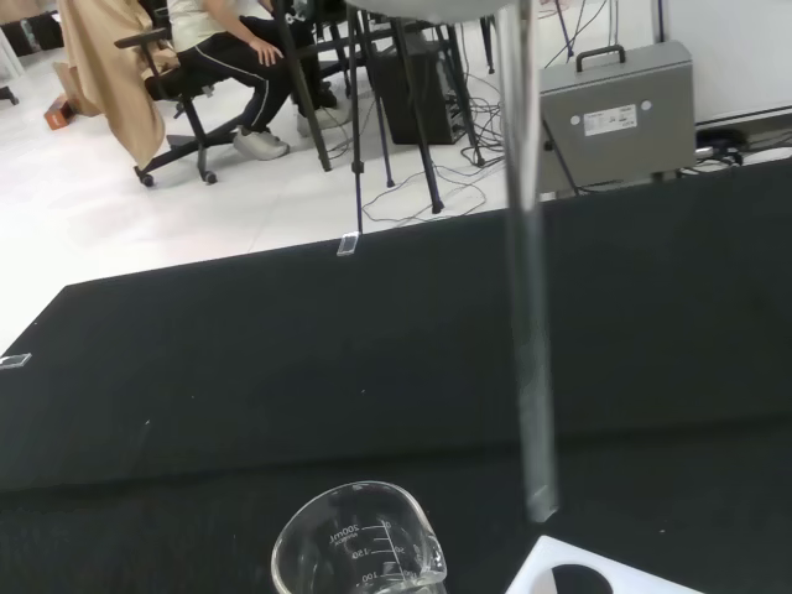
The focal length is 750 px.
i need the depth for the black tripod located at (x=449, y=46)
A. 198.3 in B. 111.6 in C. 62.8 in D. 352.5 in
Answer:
B. 111.6 in
